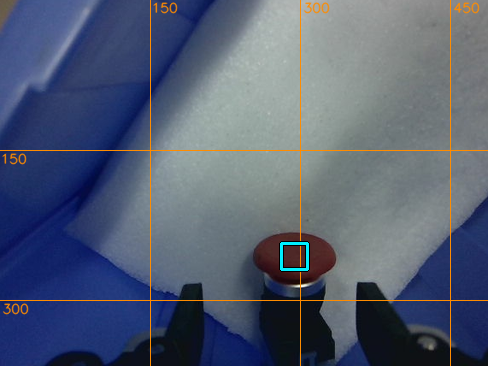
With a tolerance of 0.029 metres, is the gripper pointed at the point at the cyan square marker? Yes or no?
yes

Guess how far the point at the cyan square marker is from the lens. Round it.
0.18 metres

